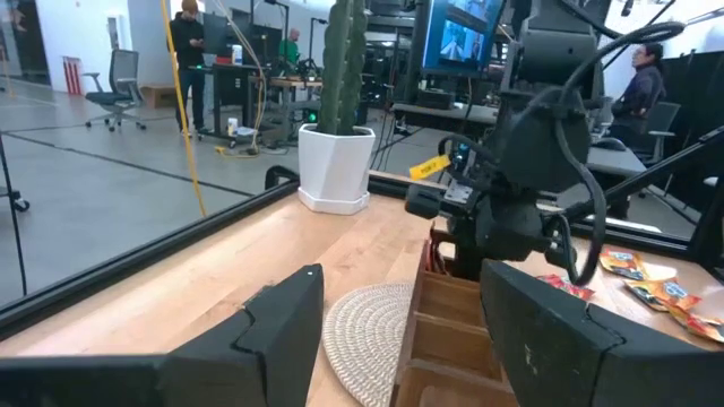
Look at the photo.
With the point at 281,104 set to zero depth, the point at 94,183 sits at -1.74 metres.
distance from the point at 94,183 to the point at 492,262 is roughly 3.50 metres
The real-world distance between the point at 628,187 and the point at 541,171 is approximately 0.47 metres.
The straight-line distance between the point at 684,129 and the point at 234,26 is 4.82 metres.
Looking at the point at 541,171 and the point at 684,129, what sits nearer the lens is the point at 541,171.
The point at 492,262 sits 0.10 metres from the camera.
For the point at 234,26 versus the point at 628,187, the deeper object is the point at 234,26.
